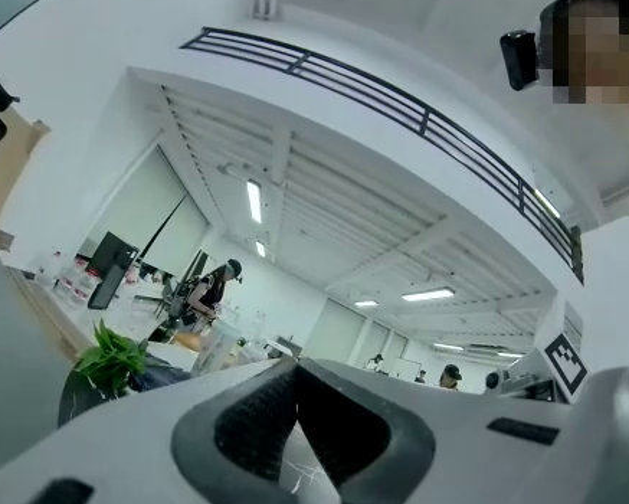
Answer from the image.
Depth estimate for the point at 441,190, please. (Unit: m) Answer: about 1.65 m
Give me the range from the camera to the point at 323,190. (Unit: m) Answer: about 2.82 m
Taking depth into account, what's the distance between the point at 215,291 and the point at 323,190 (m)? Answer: about 1.83 m
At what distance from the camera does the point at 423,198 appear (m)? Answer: about 1.81 m
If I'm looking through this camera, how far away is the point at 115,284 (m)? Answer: about 2.48 m
